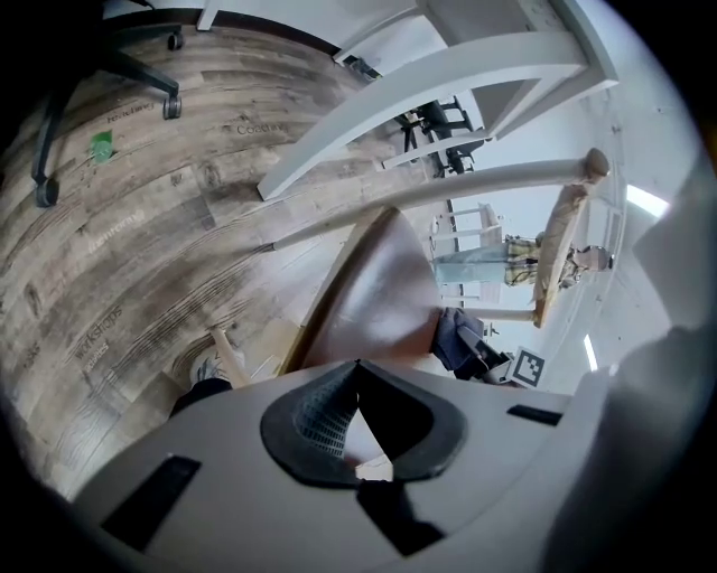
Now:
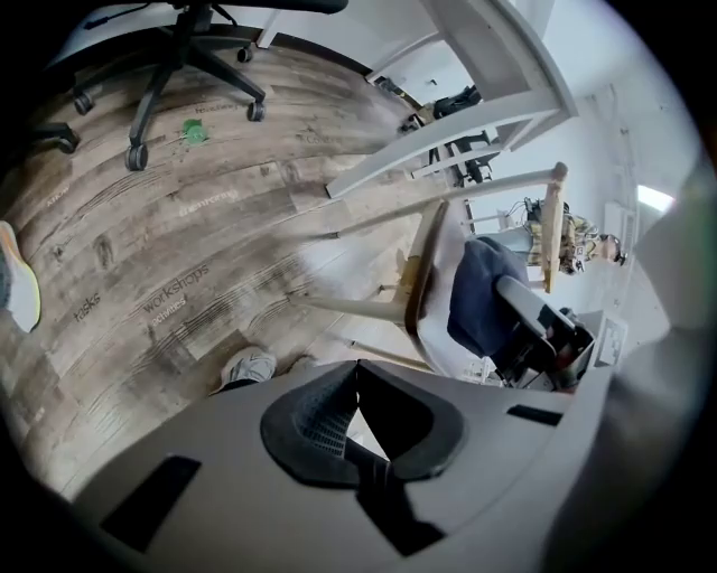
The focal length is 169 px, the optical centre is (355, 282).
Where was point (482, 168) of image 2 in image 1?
[463, 159]
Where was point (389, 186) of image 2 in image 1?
[350, 179]
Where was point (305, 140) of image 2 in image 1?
[234, 131]
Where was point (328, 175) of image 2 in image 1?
[261, 171]
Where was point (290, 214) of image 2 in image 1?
[207, 229]
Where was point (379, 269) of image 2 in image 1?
hidden
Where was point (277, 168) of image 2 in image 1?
[192, 173]
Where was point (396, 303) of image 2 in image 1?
hidden
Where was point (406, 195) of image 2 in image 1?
[373, 188]
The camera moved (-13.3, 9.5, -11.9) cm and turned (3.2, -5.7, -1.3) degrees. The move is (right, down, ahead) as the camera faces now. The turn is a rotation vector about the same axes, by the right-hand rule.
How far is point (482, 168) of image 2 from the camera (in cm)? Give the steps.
In image 1: (463, 159)
Lens distortion: too large to triangulate
Depth: about 205.5 cm
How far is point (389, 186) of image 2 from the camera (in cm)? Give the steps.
In image 1: (350, 179)
Lens distortion: too large to triangulate
Depth: about 91.1 cm
